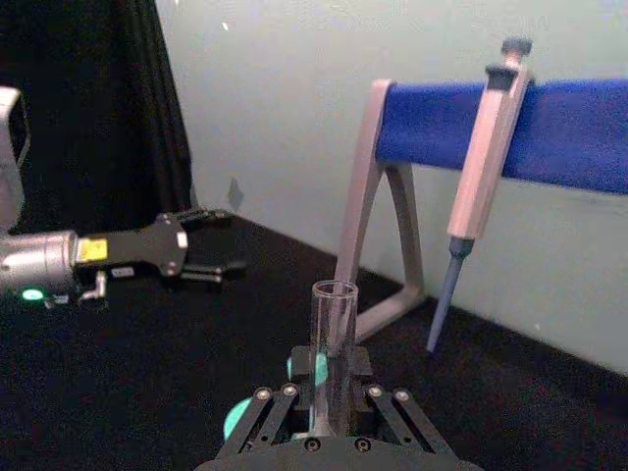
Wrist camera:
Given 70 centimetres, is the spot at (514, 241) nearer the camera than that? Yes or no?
Yes

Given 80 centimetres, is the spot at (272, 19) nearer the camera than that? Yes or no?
Yes

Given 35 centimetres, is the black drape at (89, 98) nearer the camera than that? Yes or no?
No

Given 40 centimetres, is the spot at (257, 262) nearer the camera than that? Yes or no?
No

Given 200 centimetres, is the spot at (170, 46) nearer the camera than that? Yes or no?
Yes

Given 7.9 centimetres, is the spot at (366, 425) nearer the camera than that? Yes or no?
No

